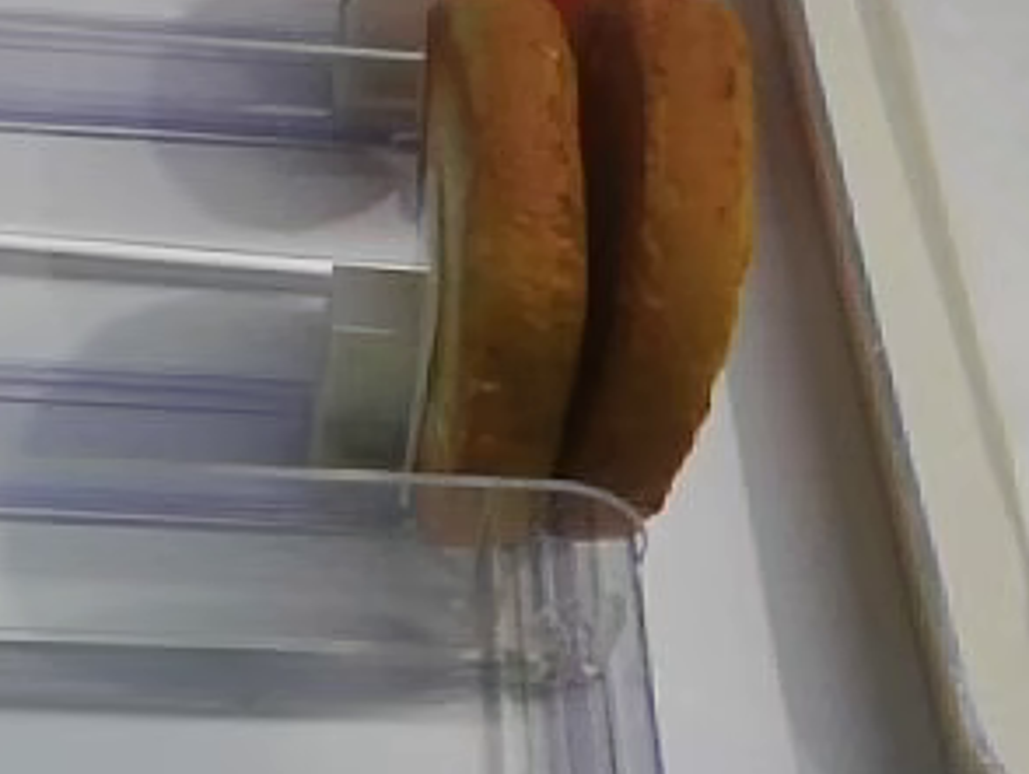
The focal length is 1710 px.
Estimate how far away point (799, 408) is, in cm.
36.7
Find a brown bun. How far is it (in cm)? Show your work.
Position in the image: (670, 145)
Edges: (593, 246), (750, 251)
Span in pixels = √((750 - 593)² + (251 - 246)²) = 157 px
True span ≈ 2.5 cm
Depth = focal length · true span / span in pixels = 1710 · 2.5 / 157 = 27.2 cm
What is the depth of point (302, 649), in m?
0.323
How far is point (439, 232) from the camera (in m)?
0.295
